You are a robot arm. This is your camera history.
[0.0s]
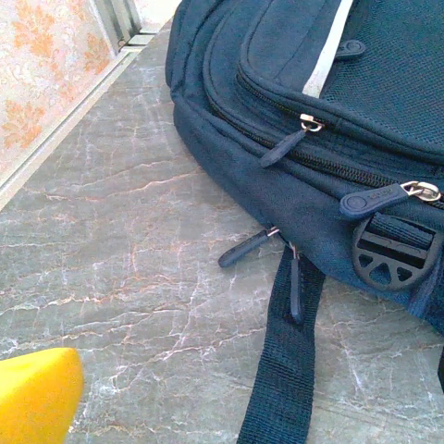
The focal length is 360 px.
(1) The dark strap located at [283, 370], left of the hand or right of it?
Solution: right
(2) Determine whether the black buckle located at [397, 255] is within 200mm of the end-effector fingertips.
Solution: yes
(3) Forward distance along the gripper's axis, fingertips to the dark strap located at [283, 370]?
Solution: 44mm
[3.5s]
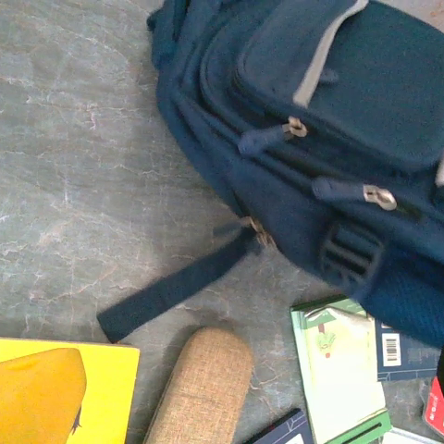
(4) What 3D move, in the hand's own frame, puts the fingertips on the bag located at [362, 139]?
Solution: right 62mm / up 21mm / forward 155mm
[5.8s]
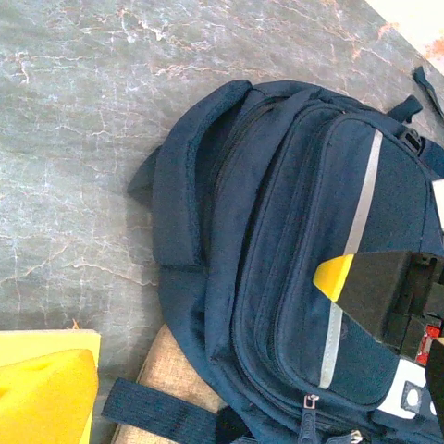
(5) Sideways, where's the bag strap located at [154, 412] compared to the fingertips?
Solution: left 67mm
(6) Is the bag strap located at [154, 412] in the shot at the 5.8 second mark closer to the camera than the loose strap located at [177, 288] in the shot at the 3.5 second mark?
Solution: yes
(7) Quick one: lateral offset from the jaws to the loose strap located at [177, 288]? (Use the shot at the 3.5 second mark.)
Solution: left 70mm
